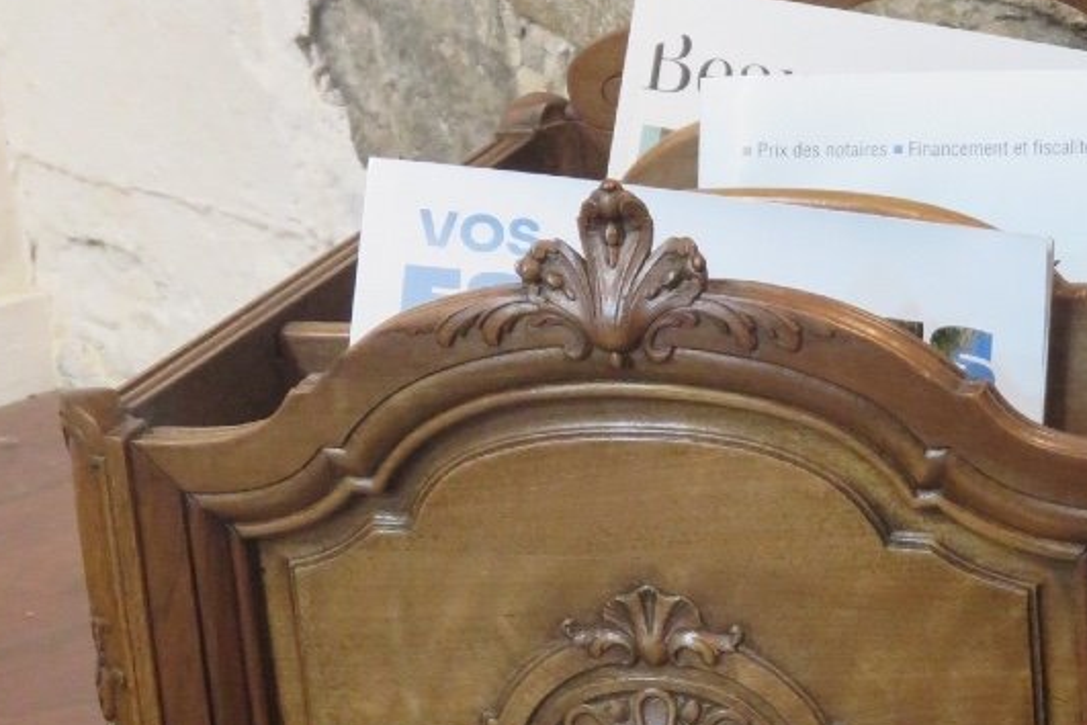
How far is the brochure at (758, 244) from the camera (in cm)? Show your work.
Endpoints: (358, 248), (1049, 327)
Physical size ≈ 28.7 cm
Size in the image = sqrt((1049 - 358)^2 + (327 - 248)^2) = 696 px
Focal length ≈ 2790 px
Depth = focal length * physical size / size in the image = 2790 * 28.7 / 696 = 115.0 cm
